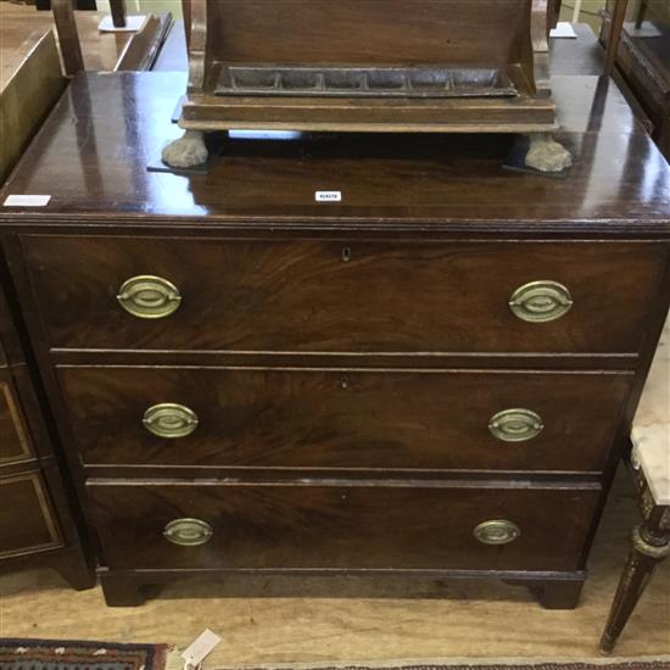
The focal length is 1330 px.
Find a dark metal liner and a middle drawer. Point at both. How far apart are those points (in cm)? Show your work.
Dark metal liner: pixel (366, 81), depth ≈ 186.7 cm
Middle drawer: pixel (346, 420), depth ≈ 199.7 cm
Difference in the image plane ≈ 48.7 cm
Depth difference = 199.7 - 186.7 = 13.0 cm
Total distance = √(difference in the image plane² + depth difference²) = √(48.7² + 13.0²) = 50.4 cm
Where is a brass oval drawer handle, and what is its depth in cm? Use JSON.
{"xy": [149, 296], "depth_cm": 184.7}
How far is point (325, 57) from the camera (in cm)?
187.7
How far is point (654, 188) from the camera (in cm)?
182.5
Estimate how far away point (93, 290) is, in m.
1.844
